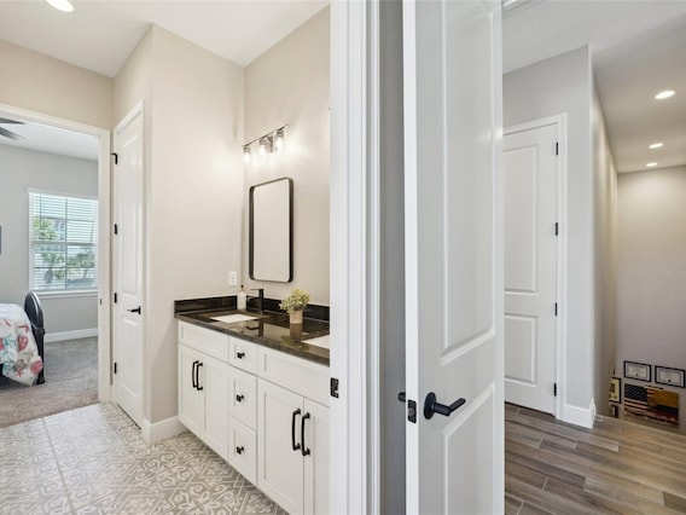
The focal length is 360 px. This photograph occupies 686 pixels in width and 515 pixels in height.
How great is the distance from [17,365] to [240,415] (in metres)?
2.94

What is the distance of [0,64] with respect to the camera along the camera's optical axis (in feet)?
8.87

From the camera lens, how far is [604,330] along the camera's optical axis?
363cm

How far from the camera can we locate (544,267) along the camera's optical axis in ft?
8.92

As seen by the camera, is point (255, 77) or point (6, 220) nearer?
point (255, 77)

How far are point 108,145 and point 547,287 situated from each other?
3781 mm

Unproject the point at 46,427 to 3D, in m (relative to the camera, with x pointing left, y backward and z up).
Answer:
(2.16, -2.73, -1.24)

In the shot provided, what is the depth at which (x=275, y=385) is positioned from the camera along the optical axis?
169 cm

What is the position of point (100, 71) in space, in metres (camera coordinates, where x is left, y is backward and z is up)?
(2.03, -3.12, 1.56)

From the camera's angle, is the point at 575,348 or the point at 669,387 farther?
the point at 669,387

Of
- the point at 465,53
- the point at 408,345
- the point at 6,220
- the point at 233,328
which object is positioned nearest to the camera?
the point at 408,345

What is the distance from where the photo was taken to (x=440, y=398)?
0.91m

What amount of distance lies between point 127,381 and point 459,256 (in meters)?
2.91

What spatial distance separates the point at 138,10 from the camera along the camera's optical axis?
7.77ft

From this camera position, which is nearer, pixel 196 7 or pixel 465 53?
pixel 465 53

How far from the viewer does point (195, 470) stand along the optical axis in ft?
7.03

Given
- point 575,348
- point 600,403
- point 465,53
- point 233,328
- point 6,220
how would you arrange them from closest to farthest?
point 465,53 → point 233,328 → point 575,348 → point 600,403 → point 6,220

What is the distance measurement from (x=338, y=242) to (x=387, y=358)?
370mm

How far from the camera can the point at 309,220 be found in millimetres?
2423

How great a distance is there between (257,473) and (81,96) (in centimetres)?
320

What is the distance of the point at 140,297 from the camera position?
259 centimetres

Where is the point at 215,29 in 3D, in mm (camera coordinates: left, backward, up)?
(873, -2527, 1569)

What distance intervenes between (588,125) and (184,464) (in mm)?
3497
